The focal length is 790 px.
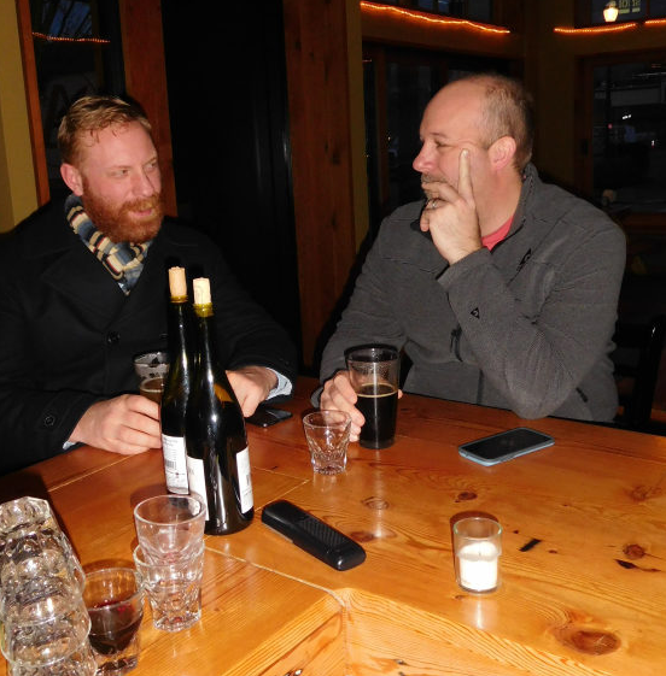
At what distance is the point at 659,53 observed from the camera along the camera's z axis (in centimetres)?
804

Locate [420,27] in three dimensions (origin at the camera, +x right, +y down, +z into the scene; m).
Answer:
(0.72, -2.57, 6.53)

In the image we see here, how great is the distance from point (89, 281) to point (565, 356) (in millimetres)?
1225

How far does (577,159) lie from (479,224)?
7.40 m

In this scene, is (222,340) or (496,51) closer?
(222,340)

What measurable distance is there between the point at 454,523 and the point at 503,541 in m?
0.08

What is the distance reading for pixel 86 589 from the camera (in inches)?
38.2

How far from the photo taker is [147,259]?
2.20 m

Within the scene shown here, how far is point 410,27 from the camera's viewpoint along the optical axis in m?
6.41

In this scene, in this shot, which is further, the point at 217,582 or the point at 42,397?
the point at 42,397

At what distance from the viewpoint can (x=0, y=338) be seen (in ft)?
6.39

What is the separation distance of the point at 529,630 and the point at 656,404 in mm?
2842

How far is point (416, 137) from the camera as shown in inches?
265

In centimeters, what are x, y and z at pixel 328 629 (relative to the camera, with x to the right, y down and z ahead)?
(-1, 38, 101)

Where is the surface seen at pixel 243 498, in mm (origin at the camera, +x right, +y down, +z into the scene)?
(-136, 242, 1184)

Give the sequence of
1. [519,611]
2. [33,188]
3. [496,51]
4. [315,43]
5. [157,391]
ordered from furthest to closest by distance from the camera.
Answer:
[496,51]
[315,43]
[33,188]
[157,391]
[519,611]

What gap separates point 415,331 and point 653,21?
23.7ft

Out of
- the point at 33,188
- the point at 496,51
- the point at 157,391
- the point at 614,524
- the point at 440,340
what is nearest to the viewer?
the point at 614,524

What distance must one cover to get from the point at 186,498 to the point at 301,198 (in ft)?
12.0

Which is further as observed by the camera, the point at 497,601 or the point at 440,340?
the point at 440,340

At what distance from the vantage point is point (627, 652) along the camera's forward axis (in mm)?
875

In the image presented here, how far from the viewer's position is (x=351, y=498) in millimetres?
1289

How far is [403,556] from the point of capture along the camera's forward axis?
1.10 m
